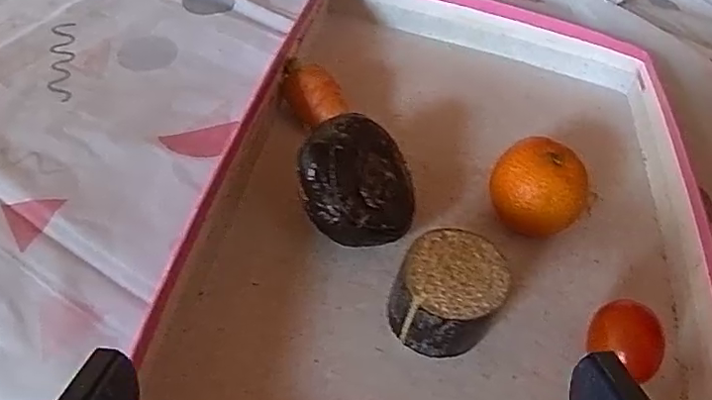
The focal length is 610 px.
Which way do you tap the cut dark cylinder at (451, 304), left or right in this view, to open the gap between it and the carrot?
right
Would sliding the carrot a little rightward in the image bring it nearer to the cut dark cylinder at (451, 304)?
yes
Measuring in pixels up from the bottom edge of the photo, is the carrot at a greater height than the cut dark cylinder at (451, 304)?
yes
